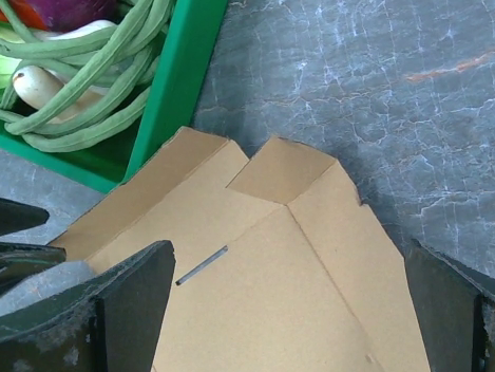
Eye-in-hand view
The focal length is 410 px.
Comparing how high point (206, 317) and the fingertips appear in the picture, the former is lower.
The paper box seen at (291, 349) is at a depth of 12.3 inches.
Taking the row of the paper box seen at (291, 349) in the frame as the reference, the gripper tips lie above it.
